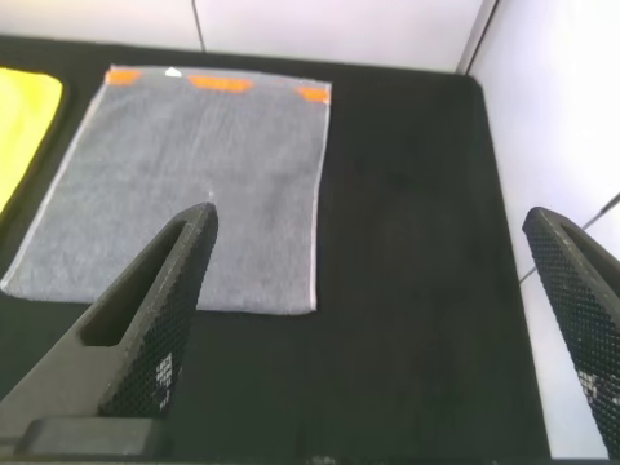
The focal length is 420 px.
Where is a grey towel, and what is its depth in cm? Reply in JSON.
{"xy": [176, 187], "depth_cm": 51.0}
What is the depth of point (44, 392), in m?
0.067
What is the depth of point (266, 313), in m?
0.447
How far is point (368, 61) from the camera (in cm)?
67.4
